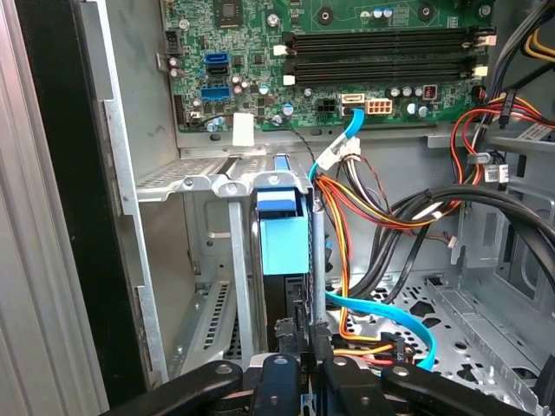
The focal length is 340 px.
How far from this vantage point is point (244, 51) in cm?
26.4

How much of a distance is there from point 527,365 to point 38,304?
42.5cm

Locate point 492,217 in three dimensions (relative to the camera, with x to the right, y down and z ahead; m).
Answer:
(0.164, 0.004, 0.258)

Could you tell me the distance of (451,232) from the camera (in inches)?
12.64

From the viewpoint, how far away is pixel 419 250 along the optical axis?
1.073 ft

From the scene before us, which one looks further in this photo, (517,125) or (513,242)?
(513,242)

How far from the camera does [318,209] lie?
0.546 ft

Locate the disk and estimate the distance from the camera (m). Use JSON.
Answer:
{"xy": [284, 243], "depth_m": 0.157}

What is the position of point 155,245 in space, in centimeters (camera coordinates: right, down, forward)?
(-8.1, 2.2, 22.7)

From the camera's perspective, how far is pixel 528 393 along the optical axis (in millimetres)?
193

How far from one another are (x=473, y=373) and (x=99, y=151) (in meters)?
0.250

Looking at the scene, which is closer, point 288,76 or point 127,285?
point 127,285

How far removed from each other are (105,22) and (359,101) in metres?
0.194

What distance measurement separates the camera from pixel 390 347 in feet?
0.775

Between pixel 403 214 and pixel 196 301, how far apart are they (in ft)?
0.598

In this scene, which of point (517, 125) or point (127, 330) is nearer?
point (127, 330)

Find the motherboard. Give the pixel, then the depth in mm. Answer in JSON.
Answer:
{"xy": [347, 52], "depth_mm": 260}

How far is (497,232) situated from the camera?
0.260 m

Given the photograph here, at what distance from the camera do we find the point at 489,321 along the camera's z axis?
0.271m
